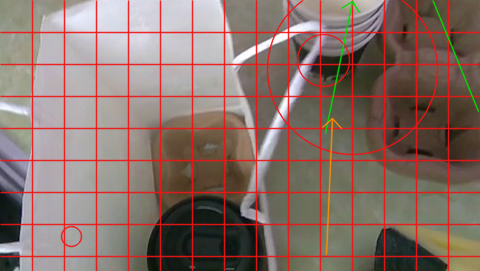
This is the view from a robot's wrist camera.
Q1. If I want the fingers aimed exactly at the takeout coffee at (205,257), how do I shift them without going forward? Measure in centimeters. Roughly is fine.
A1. right by 2 cm; down by 17 cm

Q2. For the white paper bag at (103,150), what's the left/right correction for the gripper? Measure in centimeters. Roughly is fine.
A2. left by 6 cm

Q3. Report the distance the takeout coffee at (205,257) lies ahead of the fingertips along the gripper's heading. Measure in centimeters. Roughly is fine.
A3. 15 cm

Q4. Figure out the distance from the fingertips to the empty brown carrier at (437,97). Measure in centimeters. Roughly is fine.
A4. 39 cm

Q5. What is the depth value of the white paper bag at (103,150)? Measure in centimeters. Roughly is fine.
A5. 32 cm

